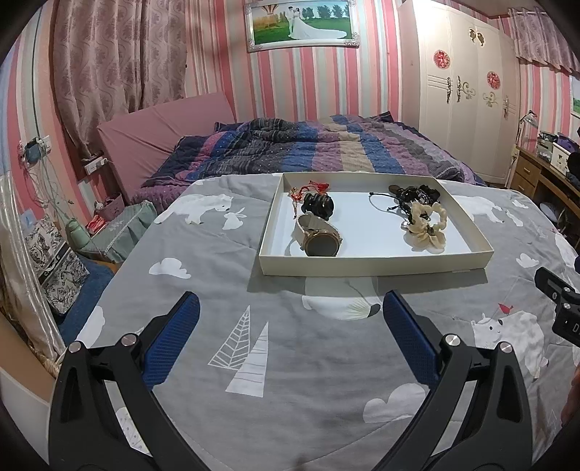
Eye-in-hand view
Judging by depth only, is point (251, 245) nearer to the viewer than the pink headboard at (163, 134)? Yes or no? yes
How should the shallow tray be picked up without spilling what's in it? Grip it firmly by its raised rim and keep it level so the small items inside don't slide or fall out.
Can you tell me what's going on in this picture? Black gripper fingers reach over a grey patterned cloth toward a shallow white tray of small accessories, with a bed, striped walls and a white wardrobe in the background.
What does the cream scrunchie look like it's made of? It seems to be made of soft, gathered fabric.
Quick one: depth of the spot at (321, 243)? Looking through the camera, the spot at (321, 243) is about 26.8 centimetres away.
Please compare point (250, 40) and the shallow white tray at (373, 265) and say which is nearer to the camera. Comparing point (250, 40) with the shallow white tray at (373, 265), the nearer to the camera is the shallow white tray at (373, 265).
